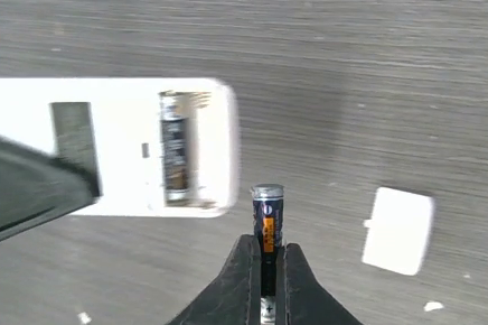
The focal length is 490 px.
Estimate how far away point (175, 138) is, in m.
0.183
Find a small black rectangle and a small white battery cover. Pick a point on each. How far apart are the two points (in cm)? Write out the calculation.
Small black rectangle: at (69, 111), depth ≈ 18.0 cm
Small white battery cover: at (402, 214), depth ≈ 29.7 cm
Offset in the image plane ≈ 15.9 cm
Depth offset = 29.7 − 18.0 = 11.7 cm
Total distance = √(offset in the image plane² + depth offset²) = √(15.9² + 11.7²) = 19.7 cm
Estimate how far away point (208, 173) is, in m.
0.189
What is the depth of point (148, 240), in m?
0.377
